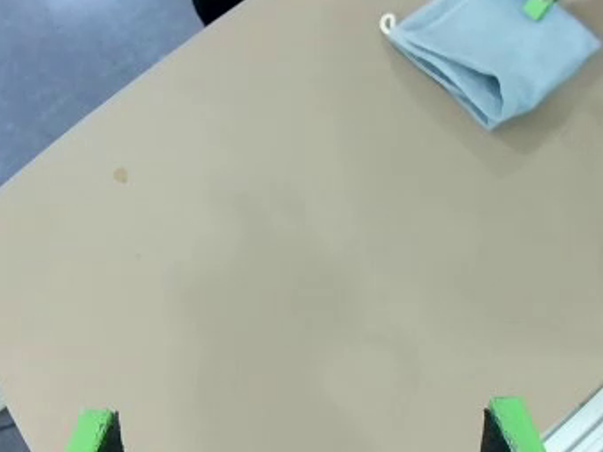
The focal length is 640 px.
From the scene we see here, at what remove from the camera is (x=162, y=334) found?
649 mm

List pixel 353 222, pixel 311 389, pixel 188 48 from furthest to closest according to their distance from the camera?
pixel 188 48
pixel 353 222
pixel 311 389

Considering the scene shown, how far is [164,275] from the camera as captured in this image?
0.670 meters

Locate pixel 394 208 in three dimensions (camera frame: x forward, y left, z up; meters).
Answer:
(0.651, -0.095, 0.018)

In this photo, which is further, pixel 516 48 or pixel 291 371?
pixel 516 48

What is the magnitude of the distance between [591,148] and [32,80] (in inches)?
70.58

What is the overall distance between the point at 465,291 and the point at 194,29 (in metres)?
1.508

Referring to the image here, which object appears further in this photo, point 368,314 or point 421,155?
point 421,155

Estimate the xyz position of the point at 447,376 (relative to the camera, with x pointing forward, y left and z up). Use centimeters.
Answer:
(58.8, -13.9, -14.2)

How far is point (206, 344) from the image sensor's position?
25.08 inches

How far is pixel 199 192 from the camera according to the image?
27.34 inches

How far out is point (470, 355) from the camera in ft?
1.937

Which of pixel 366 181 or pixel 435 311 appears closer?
pixel 435 311

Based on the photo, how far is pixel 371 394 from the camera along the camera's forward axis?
0.594 m

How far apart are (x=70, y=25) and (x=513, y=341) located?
1.868 metres

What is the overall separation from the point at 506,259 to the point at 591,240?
92 millimetres

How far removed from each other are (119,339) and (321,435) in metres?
0.235

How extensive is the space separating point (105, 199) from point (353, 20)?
1.169ft

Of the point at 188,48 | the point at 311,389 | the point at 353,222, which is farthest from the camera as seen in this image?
the point at 188,48

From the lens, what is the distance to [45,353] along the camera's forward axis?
0.664m

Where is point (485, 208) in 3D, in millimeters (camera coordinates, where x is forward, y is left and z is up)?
(635, -186, 19)

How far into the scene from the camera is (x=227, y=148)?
0.706 m

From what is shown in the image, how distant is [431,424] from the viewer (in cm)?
57.5
